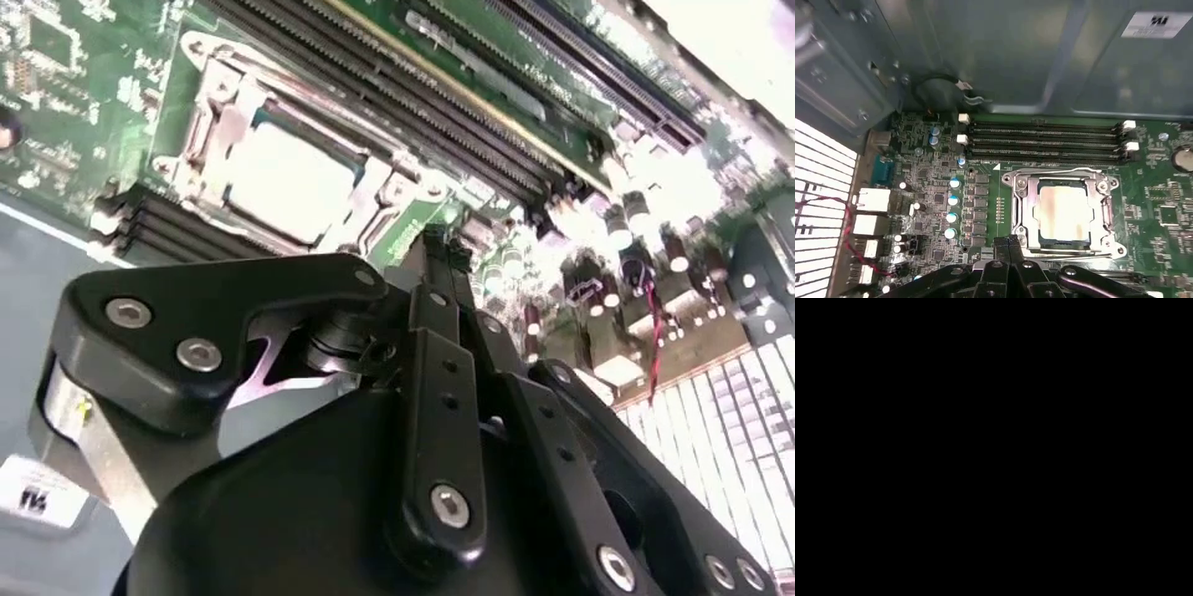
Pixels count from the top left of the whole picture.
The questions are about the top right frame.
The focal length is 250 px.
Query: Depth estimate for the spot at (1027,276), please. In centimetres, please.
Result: 10.0
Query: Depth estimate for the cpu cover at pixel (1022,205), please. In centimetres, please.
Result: 20.6
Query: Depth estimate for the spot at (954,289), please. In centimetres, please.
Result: 10.1
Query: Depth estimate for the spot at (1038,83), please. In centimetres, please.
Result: 19.3
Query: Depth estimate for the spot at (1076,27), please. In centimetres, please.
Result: 13.9
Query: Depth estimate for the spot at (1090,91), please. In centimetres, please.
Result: 19.8
